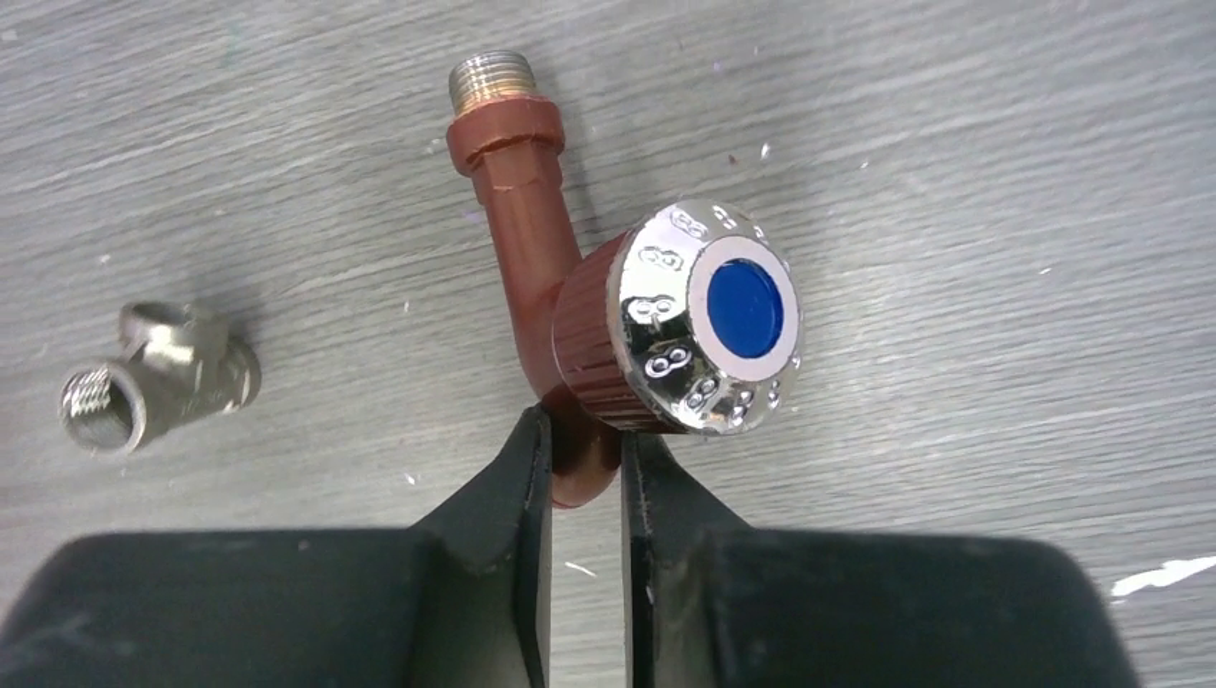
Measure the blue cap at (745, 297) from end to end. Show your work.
Actual size ≈ 1.5 cm
Edge pixels: (745, 260), (745, 357)
Size in the image = 357 - 260 = 97 px
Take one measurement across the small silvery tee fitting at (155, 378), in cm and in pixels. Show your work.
Actual size ≈ 3.6 cm
Edge pixels: (126, 305), (175, 428)
Size in the image = √((175 - 126)² + (428 - 305)²) = 132 px
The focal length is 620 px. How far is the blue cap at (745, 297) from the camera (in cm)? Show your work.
Distance from the camera = focal length × actual size / size in the image = 620 × 1.5 / 97 = 9.6 cm
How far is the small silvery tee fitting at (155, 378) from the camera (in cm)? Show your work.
Distance from the camera = focal length × actual size / size in the image = 620 × 3.6 / 132 = 16.9 cm
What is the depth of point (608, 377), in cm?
9.8
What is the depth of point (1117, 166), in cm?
15.8
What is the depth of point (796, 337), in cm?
10.2
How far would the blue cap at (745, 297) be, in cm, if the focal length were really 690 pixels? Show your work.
Distance from the camera = focal length × actual size / size in the image = 690 × 1.5 / 97 = 10.7 cm
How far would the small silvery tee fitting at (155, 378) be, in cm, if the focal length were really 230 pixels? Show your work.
Distance from the camera = focal length × actual size / size in the image = 230 × 3.6 / 132 = 6.3 cm
